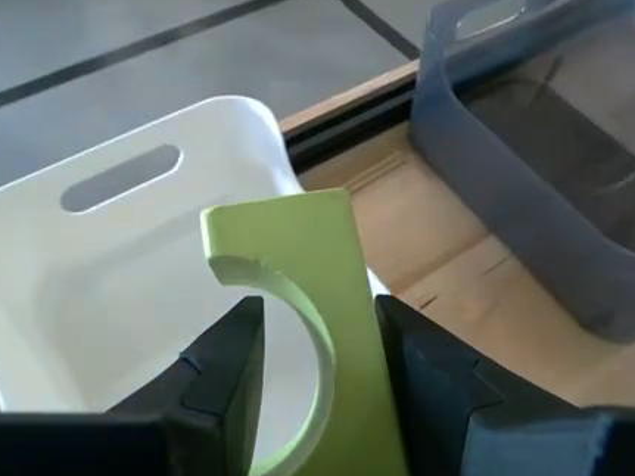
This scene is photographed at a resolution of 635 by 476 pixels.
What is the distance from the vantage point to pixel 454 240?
0.908 feet

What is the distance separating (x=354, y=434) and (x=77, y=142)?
1.55 metres

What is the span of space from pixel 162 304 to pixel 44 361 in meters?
0.06

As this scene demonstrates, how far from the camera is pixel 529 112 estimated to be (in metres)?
0.34

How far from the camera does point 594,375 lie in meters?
0.24

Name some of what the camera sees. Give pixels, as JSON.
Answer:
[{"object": "light green arched block", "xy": [313, 322]}]

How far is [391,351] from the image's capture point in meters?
0.09

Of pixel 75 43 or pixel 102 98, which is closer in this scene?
pixel 102 98

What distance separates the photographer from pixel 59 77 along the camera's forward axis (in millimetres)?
1550

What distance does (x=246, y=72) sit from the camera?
1.63 meters

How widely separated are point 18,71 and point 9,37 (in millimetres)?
203

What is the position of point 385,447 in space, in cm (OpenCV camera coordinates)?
(1.1, 3.5, 8.1)

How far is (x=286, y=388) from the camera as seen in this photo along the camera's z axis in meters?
0.22

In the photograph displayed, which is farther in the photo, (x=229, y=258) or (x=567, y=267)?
(x=567, y=267)

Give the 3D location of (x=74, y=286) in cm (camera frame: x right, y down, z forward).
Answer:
(-11.9, 2.4, 22.4)

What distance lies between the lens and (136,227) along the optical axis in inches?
8.90

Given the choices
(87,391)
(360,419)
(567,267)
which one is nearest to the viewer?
(360,419)

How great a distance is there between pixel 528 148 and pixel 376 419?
0.28 meters
